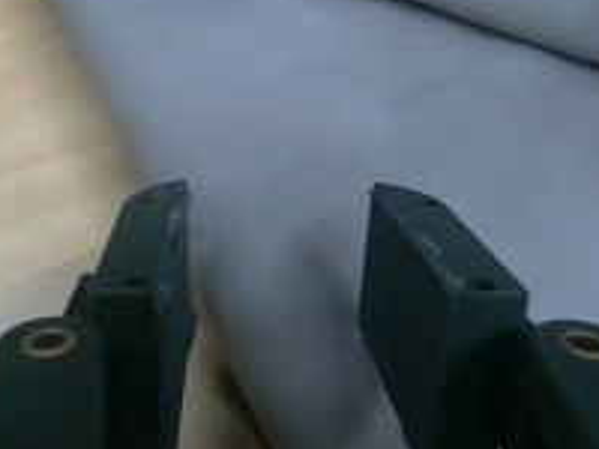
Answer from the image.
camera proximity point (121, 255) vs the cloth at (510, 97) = point (121, 255)
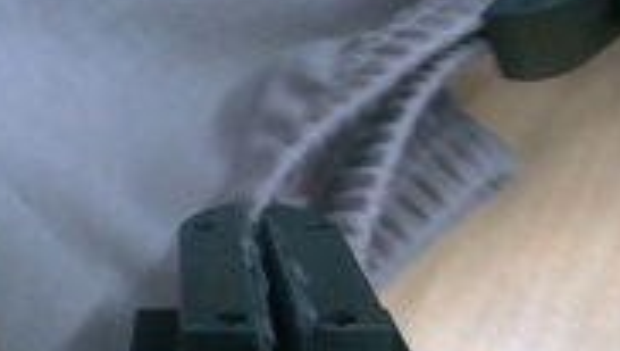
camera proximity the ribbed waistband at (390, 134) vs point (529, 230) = ribbed waistband at (390, 134)
